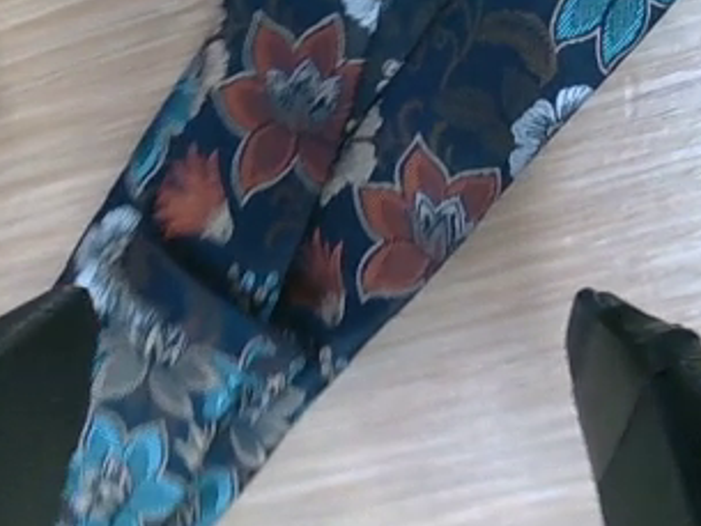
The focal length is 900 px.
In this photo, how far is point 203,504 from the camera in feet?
0.690

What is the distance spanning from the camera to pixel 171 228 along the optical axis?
188mm

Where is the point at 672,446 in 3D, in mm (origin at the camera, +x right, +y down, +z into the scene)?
(37, 21, 106)

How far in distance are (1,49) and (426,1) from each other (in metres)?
0.093

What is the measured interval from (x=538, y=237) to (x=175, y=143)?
79 millimetres

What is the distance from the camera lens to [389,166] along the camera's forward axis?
182mm

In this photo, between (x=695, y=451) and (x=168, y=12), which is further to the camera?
(x=168, y=12)

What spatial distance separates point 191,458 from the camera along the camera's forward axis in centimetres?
20.3

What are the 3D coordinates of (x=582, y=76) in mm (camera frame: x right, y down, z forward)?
(45, -36, 173)

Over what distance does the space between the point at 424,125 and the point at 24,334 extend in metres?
0.092

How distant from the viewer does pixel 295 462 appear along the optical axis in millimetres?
214

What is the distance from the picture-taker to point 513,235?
191 mm

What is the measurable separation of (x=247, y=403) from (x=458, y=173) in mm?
67

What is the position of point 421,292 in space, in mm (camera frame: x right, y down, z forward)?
(16, 6, 198)

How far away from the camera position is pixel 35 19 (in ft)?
0.623

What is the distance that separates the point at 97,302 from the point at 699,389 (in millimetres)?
133

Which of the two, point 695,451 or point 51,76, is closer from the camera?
point 695,451

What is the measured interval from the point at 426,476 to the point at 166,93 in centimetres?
10.4

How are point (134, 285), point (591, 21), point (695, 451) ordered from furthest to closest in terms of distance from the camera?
point (134, 285) → point (591, 21) → point (695, 451)

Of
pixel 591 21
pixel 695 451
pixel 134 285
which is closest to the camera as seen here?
pixel 695 451

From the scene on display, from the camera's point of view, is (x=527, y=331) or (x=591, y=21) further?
(x=527, y=331)

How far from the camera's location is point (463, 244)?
0.193 metres

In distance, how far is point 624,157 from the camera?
7.21 inches
